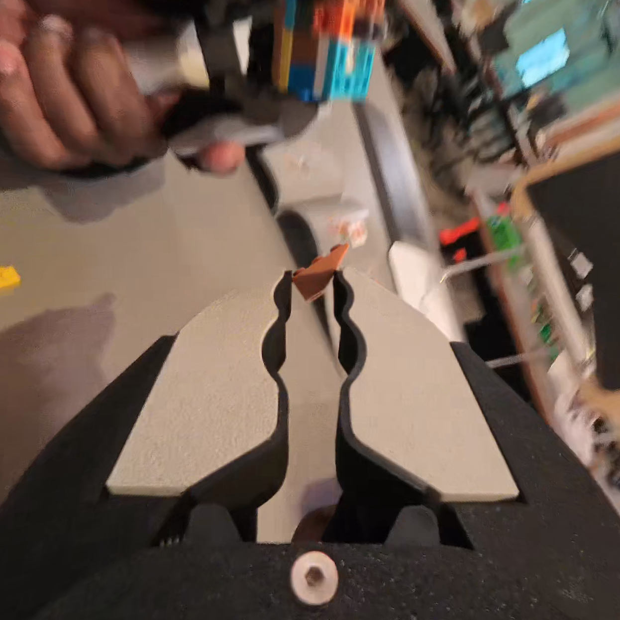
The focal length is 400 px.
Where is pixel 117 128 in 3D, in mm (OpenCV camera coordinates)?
(-87, -83, 180)

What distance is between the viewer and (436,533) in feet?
0.193

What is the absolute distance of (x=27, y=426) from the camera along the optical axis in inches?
7.32

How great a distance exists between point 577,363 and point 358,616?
542 mm

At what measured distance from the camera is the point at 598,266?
0.496m

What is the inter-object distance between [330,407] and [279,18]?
11.46 inches

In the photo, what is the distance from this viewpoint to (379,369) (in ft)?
0.286

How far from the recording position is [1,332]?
18.9 cm

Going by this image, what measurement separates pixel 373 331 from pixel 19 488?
74 millimetres

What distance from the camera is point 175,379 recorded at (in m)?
0.084

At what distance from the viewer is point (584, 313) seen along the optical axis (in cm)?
49.7

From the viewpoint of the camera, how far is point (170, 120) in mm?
190

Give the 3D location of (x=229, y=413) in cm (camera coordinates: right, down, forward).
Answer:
(-1.5, 1.9, 7.7)

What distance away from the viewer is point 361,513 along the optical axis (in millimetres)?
264

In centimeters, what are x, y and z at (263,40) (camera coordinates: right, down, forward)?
(-1.6, -9.2, 13.3)
